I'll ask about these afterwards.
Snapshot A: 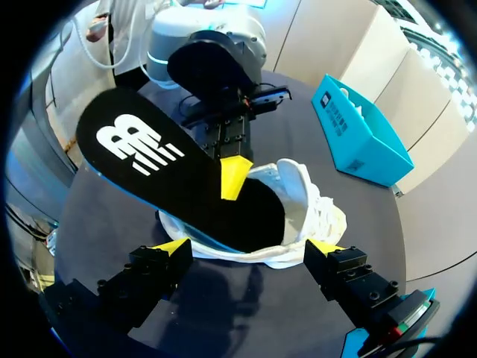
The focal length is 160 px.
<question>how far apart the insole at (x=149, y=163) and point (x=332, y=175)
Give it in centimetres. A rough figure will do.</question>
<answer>38 cm</answer>
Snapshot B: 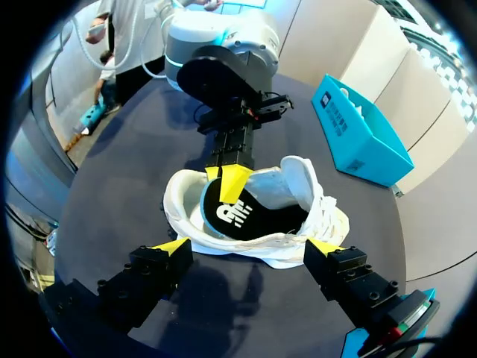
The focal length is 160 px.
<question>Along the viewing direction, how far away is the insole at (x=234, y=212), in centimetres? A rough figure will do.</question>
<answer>16 cm</answer>
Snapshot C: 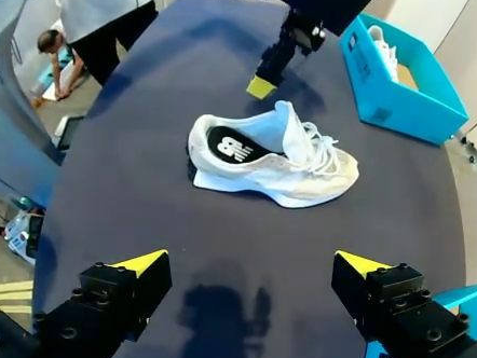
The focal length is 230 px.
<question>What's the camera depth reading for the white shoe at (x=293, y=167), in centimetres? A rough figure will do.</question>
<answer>31 cm</answer>
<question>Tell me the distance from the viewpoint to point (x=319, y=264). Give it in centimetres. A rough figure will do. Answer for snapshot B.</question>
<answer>8 cm</answer>
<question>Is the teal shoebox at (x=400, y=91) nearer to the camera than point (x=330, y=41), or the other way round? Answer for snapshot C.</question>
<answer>the teal shoebox at (x=400, y=91)</answer>
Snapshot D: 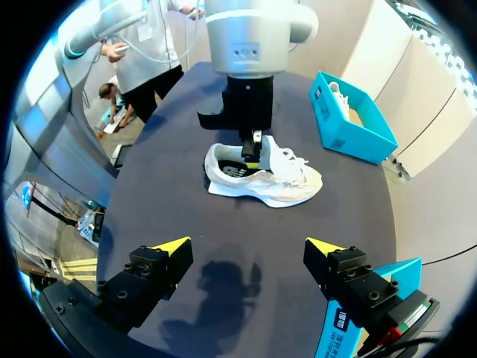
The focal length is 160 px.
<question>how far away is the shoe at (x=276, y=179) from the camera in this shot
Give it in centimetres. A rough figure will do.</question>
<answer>31 cm</answer>
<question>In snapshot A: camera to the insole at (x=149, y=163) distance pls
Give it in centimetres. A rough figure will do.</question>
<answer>8 cm</answer>
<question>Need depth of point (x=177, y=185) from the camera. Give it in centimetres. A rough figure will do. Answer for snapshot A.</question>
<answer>10 cm</answer>
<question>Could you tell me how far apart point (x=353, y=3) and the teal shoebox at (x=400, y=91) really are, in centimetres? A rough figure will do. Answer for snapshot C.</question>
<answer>33 cm</answer>
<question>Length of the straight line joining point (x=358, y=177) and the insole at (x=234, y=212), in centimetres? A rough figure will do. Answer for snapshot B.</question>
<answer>41 cm</answer>
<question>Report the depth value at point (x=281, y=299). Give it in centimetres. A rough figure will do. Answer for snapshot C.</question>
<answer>32 cm</answer>
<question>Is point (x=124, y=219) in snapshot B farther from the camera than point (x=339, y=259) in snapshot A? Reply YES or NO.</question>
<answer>YES</answer>
